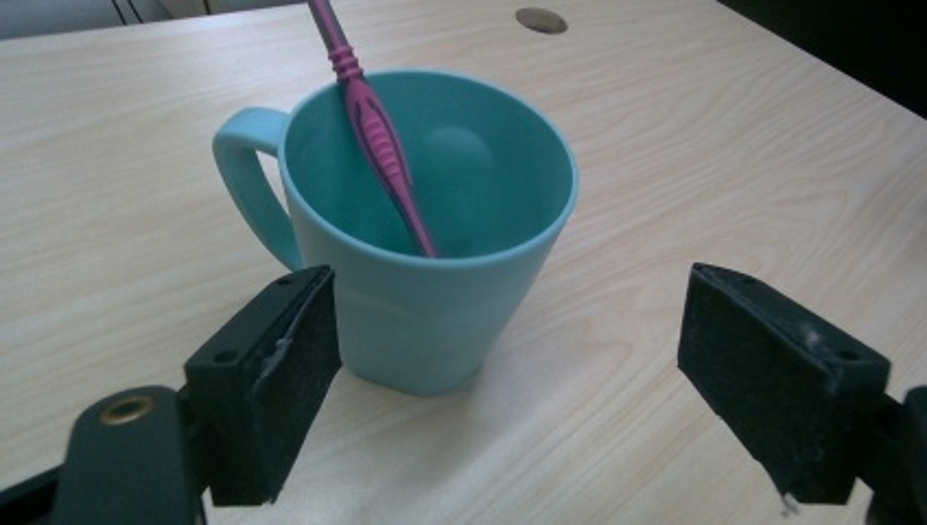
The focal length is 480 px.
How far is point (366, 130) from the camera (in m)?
0.16
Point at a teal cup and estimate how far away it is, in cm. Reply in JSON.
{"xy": [423, 309], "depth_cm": 13.1}
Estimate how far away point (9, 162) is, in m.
0.24
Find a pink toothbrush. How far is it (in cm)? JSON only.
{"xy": [374, 132], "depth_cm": 15.7}
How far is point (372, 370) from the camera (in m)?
0.18
